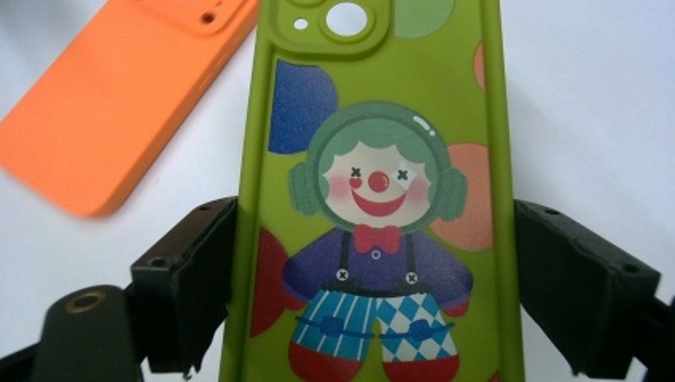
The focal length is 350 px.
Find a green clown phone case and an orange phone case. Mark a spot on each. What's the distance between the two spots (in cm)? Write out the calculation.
Green clown phone case: pixel (376, 276), depth ≈ 7.8 cm
Orange phone case: pixel (88, 129), depth ≈ 17.1 cm
Difference in the image plane ≈ 14.2 cm
Depth difference = 17.1 - 7.8 = 9.3 cm
Distance = √(difference in the image plane² + depth difference²) = √(14.2² + 9.3²) = 17.0 cm
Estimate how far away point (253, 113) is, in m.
0.09
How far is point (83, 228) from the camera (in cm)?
17.1
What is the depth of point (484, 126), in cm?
8.6
